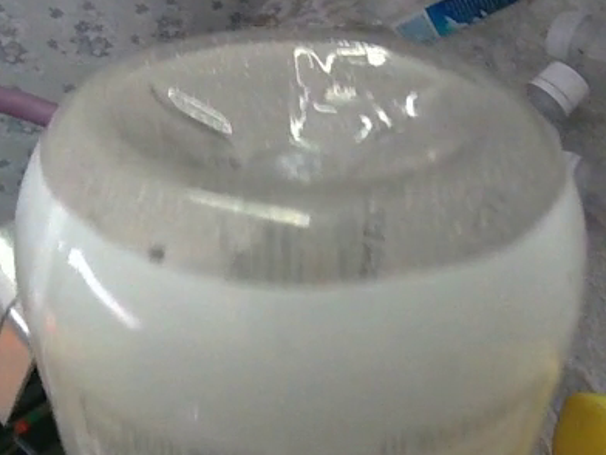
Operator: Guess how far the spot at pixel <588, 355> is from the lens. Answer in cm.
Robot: Looks like 36.6 centimetres.
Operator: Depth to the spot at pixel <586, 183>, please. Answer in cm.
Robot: Somewhere near 36.5 centimetres.
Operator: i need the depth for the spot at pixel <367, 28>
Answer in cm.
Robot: Around 54.0 centimetres.
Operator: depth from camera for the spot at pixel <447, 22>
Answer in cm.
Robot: It's roughly 47.0 centimetres from the lens.
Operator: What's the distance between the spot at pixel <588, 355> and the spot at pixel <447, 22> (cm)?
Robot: The distance is about 26.0 centimetres.
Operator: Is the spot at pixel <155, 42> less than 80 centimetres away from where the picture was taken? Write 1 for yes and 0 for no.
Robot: 1
